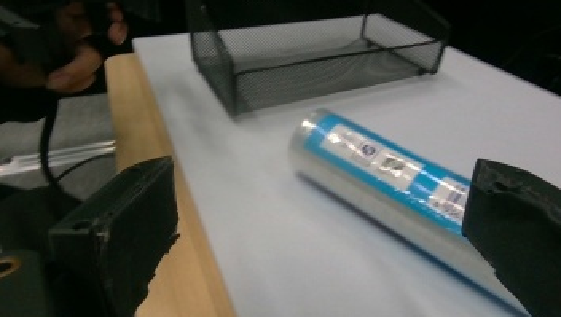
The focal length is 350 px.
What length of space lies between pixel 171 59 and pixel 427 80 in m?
0.38

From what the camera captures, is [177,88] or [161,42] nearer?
[177,88]

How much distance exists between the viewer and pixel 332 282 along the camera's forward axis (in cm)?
23.6

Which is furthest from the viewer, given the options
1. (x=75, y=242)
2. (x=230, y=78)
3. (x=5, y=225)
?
(x=230, y=78)

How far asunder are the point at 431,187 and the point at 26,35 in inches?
10.88

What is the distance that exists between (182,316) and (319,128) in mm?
171

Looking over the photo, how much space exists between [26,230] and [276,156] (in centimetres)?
21.6

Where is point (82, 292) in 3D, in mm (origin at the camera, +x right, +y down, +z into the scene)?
(-36, 25, 64)

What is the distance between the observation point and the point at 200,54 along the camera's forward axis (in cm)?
45.2

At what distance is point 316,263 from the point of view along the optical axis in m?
0.25

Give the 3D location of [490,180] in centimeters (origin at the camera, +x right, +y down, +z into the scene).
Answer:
(4.7, 0.5, 7.7)

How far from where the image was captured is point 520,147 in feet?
1.22

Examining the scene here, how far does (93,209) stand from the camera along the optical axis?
0.07m

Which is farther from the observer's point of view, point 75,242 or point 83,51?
point 83,51

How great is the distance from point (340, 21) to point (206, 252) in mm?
449

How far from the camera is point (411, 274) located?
0.793ft

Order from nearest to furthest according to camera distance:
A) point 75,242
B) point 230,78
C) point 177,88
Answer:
point 75,242
point 230,78
point 177,88

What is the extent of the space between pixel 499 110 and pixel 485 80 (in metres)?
0.09

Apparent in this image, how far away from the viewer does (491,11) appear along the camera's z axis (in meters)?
1.35

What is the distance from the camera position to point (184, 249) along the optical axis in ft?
0.91

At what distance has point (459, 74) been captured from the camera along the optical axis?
519 mm

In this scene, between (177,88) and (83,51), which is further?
(177,88)

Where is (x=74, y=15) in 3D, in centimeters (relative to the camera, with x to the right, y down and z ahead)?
(-18.0, -12.5, 30.2)
